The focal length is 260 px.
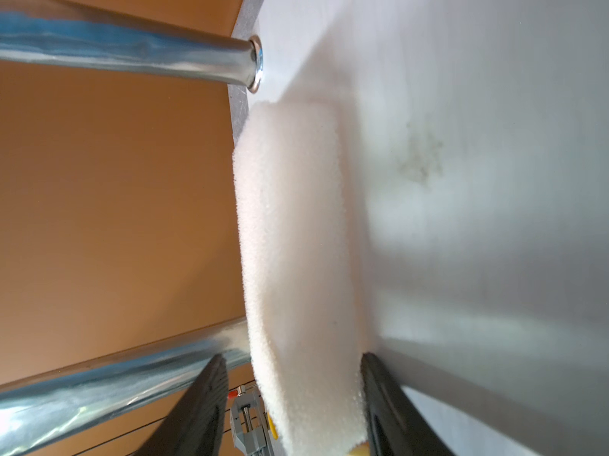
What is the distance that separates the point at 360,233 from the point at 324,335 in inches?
1.41

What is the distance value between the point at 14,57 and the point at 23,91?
41.6 cm

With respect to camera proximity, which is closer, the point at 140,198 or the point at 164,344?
the point at 164,344

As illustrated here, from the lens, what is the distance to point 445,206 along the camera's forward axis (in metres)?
0.066

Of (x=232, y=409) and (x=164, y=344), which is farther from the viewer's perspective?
(x=232, y=409)

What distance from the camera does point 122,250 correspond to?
42.9 cm

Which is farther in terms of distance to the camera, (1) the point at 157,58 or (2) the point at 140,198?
(2) the point at 140,198

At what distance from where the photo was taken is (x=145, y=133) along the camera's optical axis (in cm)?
43.8

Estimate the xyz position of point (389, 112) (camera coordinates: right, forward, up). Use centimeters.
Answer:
(2.5, 7.7, 3.3)

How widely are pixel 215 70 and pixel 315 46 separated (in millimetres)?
77

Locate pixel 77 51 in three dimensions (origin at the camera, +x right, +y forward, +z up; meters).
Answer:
(-0.111, 0.118, 0.081)

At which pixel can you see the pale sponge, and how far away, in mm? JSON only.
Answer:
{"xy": [293, 236], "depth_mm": 87}

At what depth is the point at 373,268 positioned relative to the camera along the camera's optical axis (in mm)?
91

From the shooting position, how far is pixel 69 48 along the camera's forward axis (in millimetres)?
117

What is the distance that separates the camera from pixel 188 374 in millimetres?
132

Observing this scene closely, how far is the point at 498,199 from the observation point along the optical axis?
0.184 feet

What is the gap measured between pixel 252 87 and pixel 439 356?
0.167 m

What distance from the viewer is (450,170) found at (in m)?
0.064
